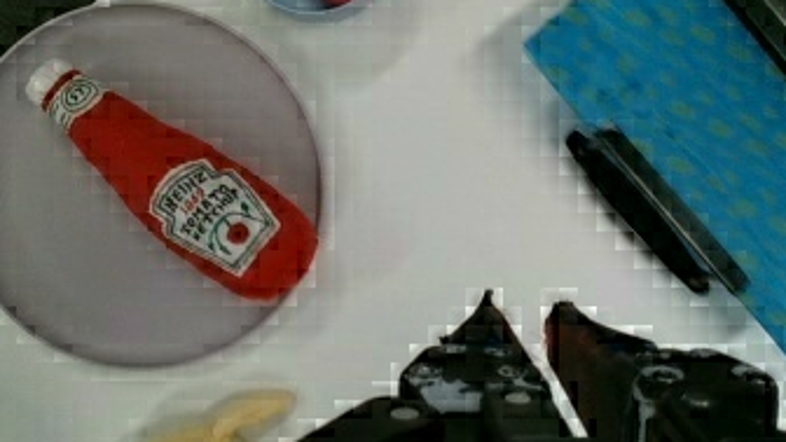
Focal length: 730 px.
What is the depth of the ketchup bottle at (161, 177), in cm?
49.1
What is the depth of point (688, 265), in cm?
50.3
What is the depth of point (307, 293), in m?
0.51
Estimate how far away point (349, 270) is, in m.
0.51
